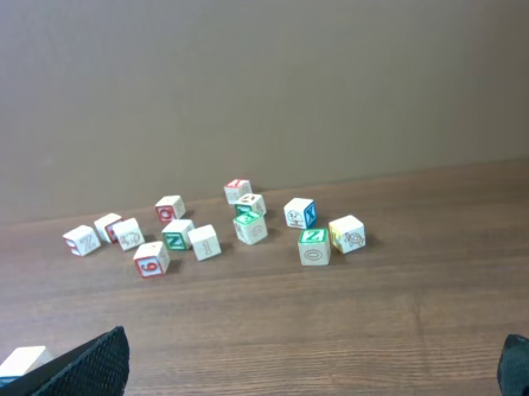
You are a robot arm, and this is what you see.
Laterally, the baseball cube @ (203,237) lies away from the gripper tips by fourteen centimetres left.
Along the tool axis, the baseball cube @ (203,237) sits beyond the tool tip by thirty-four centimetres.
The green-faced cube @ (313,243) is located thirty-three centimetres from the end effector's fingertips.
